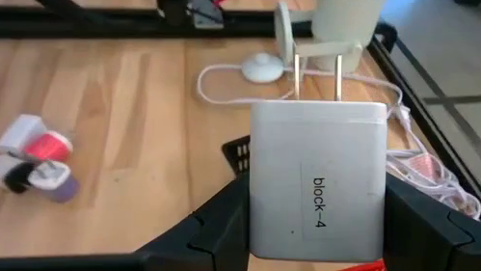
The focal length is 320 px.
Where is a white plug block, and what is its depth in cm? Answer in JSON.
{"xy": [319, 139], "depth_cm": 8.8}
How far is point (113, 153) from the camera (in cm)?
38.2
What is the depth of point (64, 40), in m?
0.51
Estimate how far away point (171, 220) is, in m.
0.34
